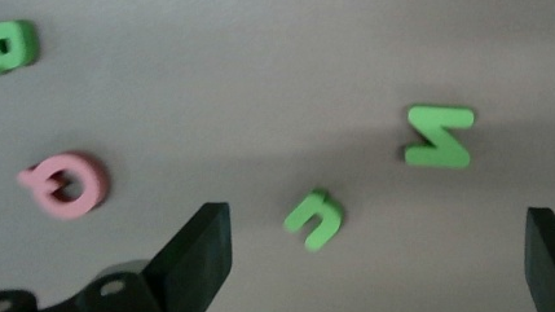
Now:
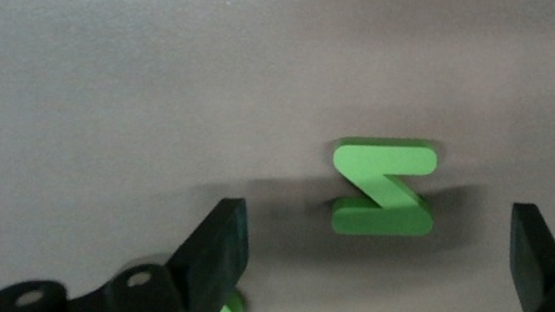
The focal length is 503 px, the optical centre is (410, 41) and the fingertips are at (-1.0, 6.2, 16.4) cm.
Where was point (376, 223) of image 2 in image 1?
[433, 157]
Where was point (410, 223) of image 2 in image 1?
[456, 158]
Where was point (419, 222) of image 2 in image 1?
[462, 158]
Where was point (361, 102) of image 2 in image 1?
[425, 81]
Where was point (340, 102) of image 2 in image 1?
[413, 80]
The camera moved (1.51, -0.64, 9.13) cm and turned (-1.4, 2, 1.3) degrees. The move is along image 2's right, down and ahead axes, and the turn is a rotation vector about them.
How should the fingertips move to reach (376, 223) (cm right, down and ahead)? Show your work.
Same point in image 1: (433, 157)
Lens distortion: small
Corrected for the turn = (433, 157) rotated by (1.4, -2, -1.3) degrees = (418, 144)
Parallax in y = 144 − 223 = -79 px
Pixels from centre = 144 − 41 = 103 px
Depth = (focal length × move down − pixels from centre × move ahead) ÷ parallax = (503 × (-0.64) − 103 × 9.13) ÷ (-79) = (-321.92 − 940.39) ÷ (-79) = -1262.31 ÷ (-79) = 16.0 cm
Right of the camera = (x − centre x) × depth ÷ focal length = (376 − 410) × 16.0 ÷ 503 = -1.1 cm
Down from the camera = (y − centre y) × depth ÷ focal length = (223 − 41) × 16.0 ÷ 503 = 5.8 cm
Offset = (right, down, depth) − fingertips = (-1.1, 5.8, 16.0) − (-1.0, 6.2, 16.4) = (-0.1, -0.4, -0.4) cm
If I closed now, would that point be between the fingertips? yes
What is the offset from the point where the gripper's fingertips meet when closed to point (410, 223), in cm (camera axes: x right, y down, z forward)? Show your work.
Same point in image 1: (456, 158)
Lens distortion: small
Corrected for the turn = (456, 158) rotated by (1.4, -2, -1.3) degrees = (441, 144)
Parallax in y = 144 − 223 = -79 px
Pixels from centre = 144 − 41 = 103 px
Depth = (focal length × move down − pixels from centre × move ahead) ÷ parallax = (503 × (-0.64) − 103 × 9.13) ÷ (-79) = (-321.92 − 940.39) ÷ (-79) = -1262.31 ÷ (-79) = 16.0 cm
Right of the camera = (x − centre x) × depth ÷ focal length = (410 − 410) × 16.0 ÷ 503 = 0.0 cm
Down from the camera = (y − centre y) × depth ÷ focal length = (223 − 41) × 16.0 ÷ 503 = 5.8 cm
Offset = (right, down, depth) − fingertips = (0.0, 5.8, 16.0) − (-1.0, 6.2, 16.4) = (1.0, -0.4, -0.4) cm
If I closed now, would that point be between the fingertips? yes
